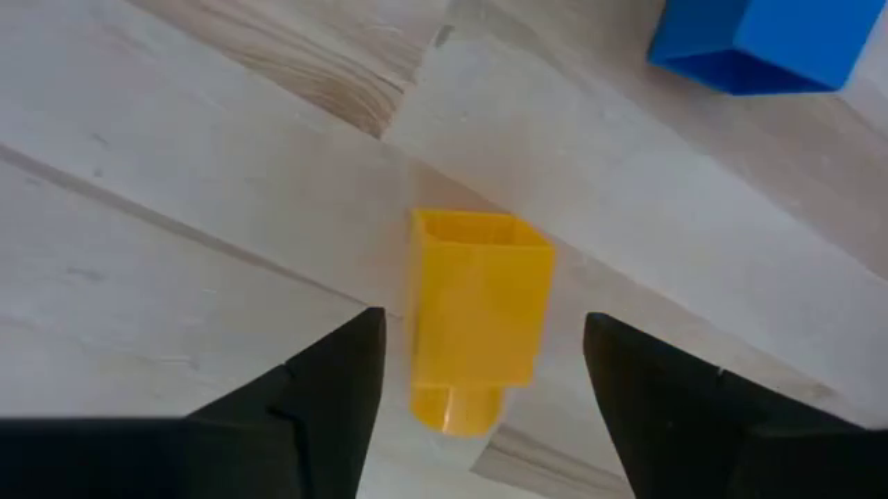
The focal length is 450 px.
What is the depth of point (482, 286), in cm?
10.4
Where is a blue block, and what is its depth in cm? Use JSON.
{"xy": [756, 47], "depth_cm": 9.6}
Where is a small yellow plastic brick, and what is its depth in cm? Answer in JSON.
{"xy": [482, 258], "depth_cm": 10.2}
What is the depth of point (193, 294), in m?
0.12
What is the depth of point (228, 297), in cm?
12.7
